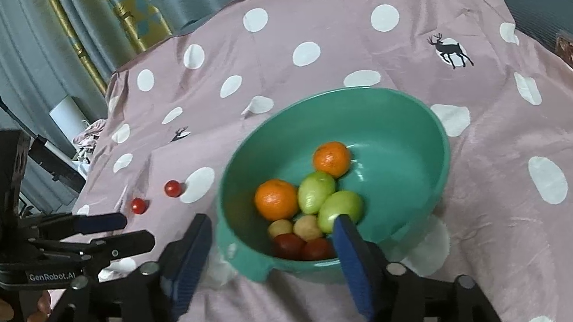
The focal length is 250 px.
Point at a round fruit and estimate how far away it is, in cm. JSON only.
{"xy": [276, 201], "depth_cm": 24.7}
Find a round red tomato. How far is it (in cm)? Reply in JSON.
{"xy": [289, 245], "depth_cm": 21.2}
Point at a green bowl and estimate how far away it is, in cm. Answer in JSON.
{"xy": [397, 143], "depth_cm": 24.8}
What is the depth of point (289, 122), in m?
0.292
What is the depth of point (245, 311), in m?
0.186
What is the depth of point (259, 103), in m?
0.464
